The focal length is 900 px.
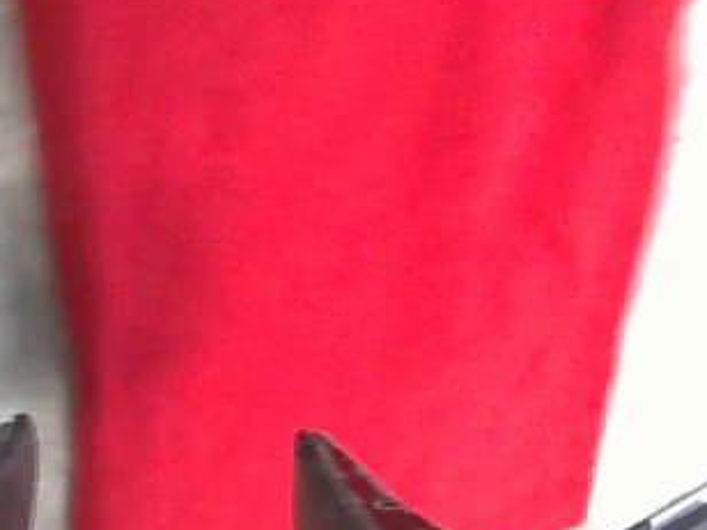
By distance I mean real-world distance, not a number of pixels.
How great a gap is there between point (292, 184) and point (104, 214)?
4.9cm

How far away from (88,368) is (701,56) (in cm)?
25.8

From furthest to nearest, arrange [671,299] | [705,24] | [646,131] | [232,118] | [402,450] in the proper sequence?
[671,299], [705,24], [646,131], [402,450], [232,118]

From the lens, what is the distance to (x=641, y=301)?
0.39 metres

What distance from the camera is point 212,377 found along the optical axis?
0.668ft

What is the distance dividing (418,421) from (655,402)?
206 millimetres

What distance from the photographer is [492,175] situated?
0.26 meters

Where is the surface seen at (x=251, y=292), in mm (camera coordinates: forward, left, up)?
(203, 23, -6)

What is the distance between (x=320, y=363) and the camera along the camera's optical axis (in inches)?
9.03

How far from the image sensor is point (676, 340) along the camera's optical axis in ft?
1.41

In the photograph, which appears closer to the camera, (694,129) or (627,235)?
(627,235)

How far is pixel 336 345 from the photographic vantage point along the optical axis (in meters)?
0.23

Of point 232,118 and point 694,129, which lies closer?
point 232,118

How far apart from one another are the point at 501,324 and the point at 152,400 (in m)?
0.13

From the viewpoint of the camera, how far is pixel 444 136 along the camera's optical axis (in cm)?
23.2

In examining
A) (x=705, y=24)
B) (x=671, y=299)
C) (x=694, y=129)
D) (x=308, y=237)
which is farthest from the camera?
(x=671, y=299)

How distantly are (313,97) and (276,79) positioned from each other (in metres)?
0.01

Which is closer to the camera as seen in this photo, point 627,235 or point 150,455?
point 150,455

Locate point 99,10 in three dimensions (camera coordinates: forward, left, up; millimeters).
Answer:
(154, 44, 44)

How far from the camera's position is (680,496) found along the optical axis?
0.53 meters

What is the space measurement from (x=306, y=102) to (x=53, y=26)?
6.2cm

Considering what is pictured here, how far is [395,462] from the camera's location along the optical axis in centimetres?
27.1

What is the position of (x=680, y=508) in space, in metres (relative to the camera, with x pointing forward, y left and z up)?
(0.536, -0.183, -0.139)
